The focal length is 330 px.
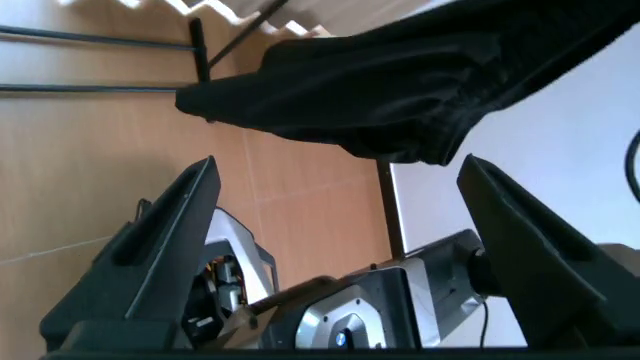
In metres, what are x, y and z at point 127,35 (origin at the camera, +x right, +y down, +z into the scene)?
(-0.649, -0.494, 1.110)

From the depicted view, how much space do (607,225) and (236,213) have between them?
4.730ft

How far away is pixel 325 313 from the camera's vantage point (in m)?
0.410

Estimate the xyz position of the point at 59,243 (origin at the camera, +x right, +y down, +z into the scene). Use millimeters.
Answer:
(-754, 187, 946)

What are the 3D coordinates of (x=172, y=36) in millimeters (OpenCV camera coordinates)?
(-539, -534, 1211)

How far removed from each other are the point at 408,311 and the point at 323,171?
120.7cm

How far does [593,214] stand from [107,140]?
1.796m

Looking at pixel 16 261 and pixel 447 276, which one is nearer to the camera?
pixel 447 276

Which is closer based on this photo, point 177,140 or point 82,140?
point 82,140

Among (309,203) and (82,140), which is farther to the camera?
(309,203)

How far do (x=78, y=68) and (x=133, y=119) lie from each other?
209 mm

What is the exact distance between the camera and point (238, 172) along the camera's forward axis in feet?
4.448

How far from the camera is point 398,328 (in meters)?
0.493

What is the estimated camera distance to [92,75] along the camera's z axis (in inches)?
40.75

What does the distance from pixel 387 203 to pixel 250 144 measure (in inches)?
36.24

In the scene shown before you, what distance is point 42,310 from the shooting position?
90.9 centimetres

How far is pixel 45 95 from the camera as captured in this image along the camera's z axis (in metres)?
0.953

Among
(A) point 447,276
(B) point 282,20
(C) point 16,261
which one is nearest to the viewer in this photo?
(A) point 447,276

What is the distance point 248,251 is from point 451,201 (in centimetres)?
109.4

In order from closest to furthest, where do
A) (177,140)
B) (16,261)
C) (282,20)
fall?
(16,261)
(177,140)
(282,20)

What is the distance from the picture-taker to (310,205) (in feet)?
5.237

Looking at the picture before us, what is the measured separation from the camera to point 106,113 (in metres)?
1.053

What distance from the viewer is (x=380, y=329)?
458mm
